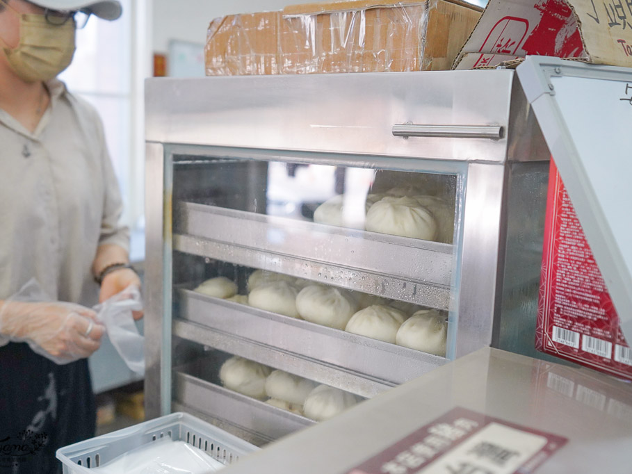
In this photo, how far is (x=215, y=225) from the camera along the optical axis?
1042 millimetres

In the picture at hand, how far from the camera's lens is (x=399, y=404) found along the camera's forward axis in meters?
0.55

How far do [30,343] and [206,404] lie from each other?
0.69 meters

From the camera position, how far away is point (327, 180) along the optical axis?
0.92 metres

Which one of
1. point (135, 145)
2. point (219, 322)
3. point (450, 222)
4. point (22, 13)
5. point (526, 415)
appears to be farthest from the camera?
point (135, 145)

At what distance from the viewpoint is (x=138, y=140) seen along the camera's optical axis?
12.4ft

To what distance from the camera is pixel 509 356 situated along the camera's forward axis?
69 centimetres

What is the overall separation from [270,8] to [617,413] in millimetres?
4247

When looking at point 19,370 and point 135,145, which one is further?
point 135,145

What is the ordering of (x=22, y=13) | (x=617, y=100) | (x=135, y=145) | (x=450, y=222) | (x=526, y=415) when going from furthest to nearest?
(x=135, y=145)
(x=22, y=13)
(x=450, y=222)
(x=617, y=100)
(x=526, y=415)

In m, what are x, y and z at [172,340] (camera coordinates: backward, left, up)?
(-1.12, 0.28, -0.20)

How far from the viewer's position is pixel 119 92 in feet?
12.0

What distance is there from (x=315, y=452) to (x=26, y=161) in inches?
56.5

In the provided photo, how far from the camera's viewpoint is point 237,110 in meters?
0.95

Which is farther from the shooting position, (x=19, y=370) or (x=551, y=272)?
(x=19, y=370)

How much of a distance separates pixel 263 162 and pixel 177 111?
18cm

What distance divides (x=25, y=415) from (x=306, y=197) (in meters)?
1.18

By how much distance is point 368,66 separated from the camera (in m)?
0.87

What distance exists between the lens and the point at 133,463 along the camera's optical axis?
897mm

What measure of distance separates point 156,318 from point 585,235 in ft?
2.64

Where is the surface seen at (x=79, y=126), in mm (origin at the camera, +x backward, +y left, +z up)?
(-1790, 741, 348)

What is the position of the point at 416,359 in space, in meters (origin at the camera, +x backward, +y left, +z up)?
(-0.81, -0.14, -0.17)

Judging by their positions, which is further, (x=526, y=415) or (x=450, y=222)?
(x=450, y=222)
